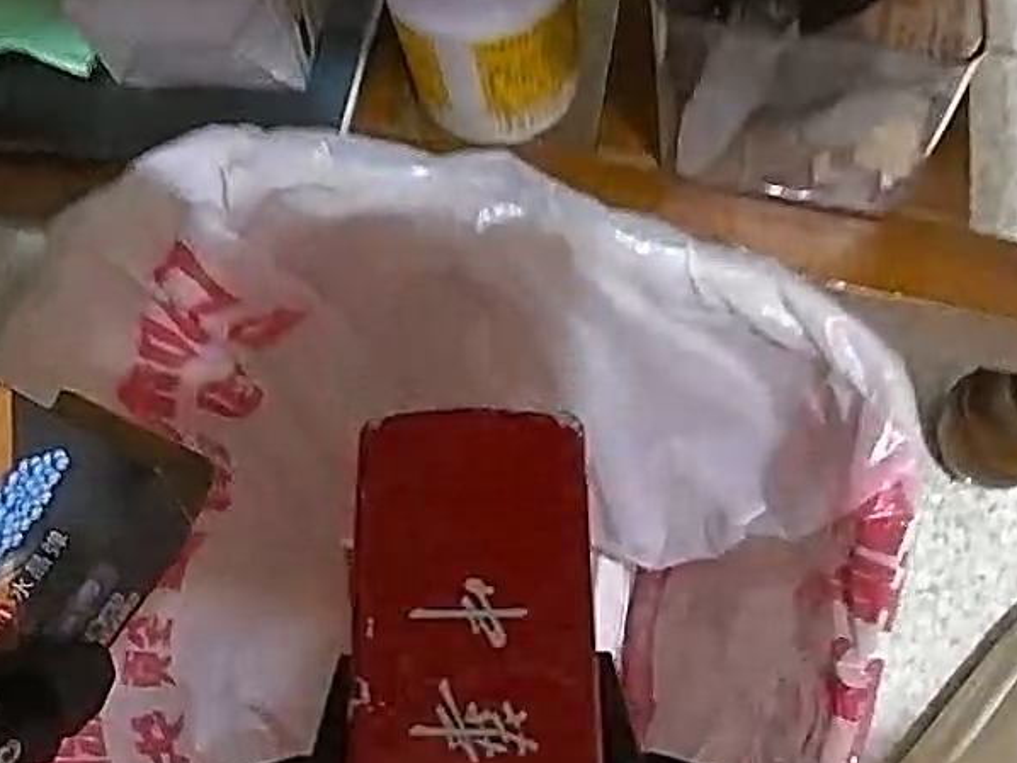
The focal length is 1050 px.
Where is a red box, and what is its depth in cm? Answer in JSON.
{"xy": [475, 726], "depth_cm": 9.3}
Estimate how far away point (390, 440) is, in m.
0.105
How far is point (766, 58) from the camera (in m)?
0.234
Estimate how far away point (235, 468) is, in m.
0.345
